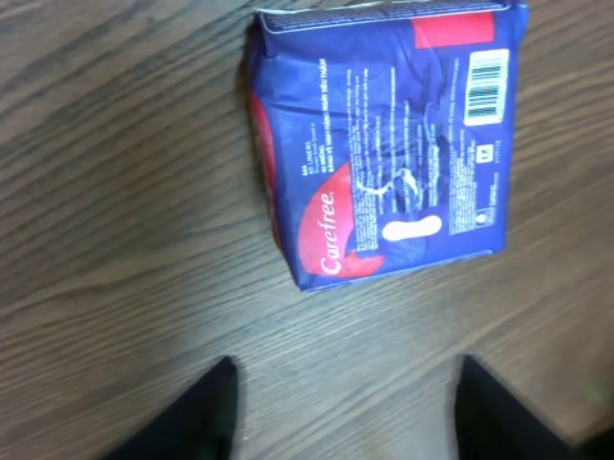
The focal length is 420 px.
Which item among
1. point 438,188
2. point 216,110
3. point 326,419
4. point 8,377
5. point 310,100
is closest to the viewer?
point 310,100

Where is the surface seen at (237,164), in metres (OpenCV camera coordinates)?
(-0.037, -0.036, 0.229)

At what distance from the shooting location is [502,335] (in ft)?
1.044

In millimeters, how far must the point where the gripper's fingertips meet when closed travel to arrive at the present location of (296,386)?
214

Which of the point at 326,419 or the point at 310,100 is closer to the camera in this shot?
the point at 310,100

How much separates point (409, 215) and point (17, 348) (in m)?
0.229

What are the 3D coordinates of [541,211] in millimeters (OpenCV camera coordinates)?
(166, -13, 280)

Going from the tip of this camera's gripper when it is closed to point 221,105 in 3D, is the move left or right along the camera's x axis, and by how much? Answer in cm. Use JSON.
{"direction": "left", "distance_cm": 5.0}

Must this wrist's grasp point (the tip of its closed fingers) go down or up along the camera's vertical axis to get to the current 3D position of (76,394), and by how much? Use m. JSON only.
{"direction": "down", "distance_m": 0.066}

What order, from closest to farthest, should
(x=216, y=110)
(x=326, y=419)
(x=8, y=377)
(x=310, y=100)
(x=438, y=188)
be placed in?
(x=310, y=100) → (x=438, y=188) → (x=216, y=110) → (x=8, y=377) → (x=326, y=419)

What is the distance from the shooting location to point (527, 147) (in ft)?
0.851

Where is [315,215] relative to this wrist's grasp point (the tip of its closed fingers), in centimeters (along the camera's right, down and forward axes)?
(-0.2, -4.1, 9.3)

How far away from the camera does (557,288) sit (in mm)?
311

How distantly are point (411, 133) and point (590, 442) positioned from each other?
41.7 centimetres

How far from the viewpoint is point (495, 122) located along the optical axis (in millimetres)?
186

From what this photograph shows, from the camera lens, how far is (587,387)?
36.7 cm

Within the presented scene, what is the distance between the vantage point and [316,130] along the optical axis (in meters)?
0.174

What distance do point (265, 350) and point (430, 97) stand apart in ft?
0.621

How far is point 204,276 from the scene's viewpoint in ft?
0.820

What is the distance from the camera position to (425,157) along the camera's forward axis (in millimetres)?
186

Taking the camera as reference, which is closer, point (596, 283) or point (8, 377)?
point (8, 377)

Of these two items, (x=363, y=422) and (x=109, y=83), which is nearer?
(x=109, y=83)

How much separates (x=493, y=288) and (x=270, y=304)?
6.45 inches

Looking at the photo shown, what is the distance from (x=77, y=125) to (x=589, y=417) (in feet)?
1.597

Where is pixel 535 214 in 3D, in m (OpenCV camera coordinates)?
(0.161, -0.011, 0.280)

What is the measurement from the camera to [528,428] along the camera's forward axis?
60 mm

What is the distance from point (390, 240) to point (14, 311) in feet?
0.676
